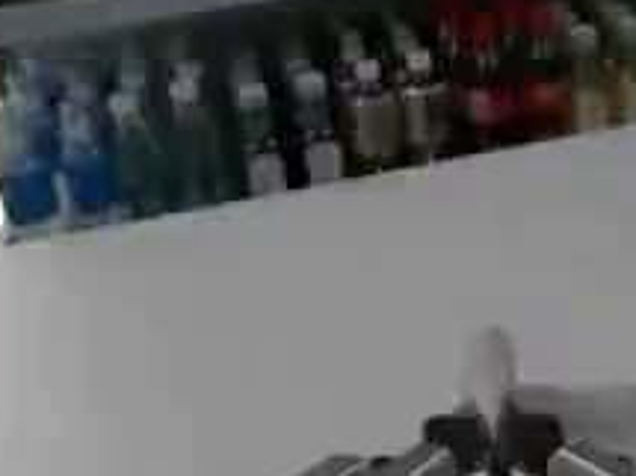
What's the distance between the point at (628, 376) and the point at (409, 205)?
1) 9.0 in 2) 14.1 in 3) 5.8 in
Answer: 3)
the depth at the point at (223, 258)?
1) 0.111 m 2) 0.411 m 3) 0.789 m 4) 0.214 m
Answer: 2)
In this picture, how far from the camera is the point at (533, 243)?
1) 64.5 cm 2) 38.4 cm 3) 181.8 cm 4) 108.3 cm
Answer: 2)
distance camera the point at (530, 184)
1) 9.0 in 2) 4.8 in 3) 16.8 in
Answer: 3)
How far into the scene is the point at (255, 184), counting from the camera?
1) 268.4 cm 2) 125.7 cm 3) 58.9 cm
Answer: 2)
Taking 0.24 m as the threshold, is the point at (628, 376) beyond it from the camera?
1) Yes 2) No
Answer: 1)
